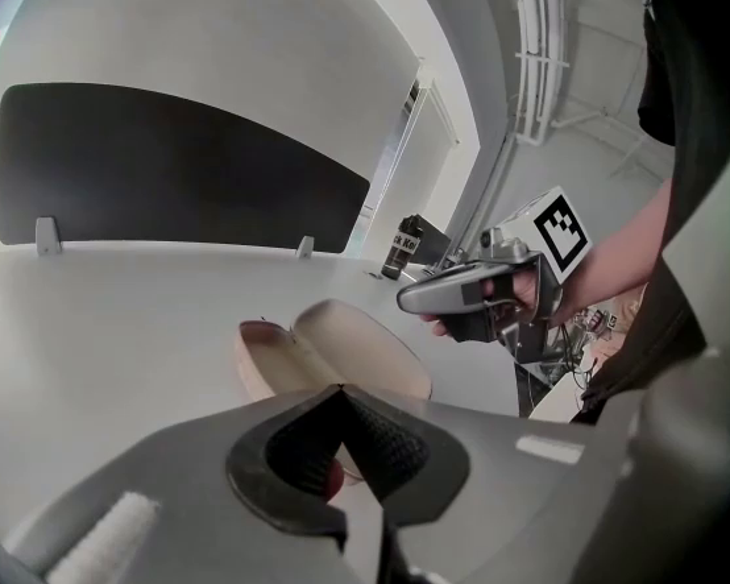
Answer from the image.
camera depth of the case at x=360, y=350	21 centimeters.
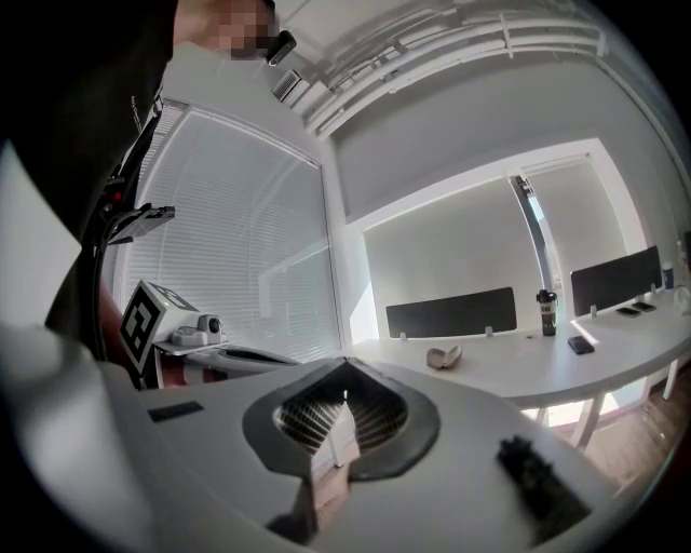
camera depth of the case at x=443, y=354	64 centimeters.
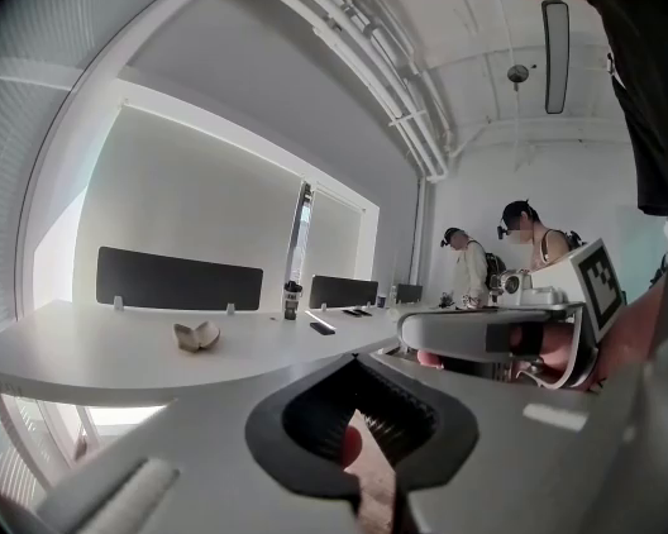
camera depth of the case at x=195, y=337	57 centimeters.
